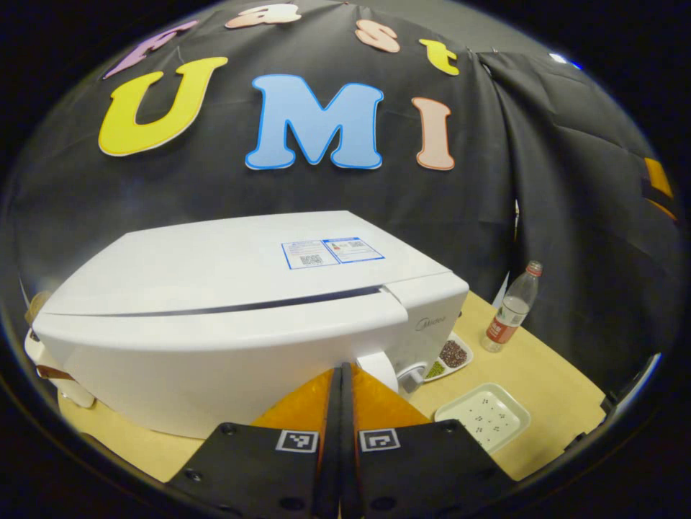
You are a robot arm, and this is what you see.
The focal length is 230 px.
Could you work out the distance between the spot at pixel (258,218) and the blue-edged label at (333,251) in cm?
Around 17.4cm, point to point.
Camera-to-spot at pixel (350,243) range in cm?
About 24.4cm.
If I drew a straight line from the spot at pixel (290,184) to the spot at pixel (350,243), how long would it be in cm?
That's roughly 35.0cm.
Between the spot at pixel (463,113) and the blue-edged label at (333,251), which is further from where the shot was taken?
It's the spot at pixel (463,113).
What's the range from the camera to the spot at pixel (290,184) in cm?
51.1cm.
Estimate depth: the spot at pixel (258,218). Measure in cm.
It's 33.0cm away.
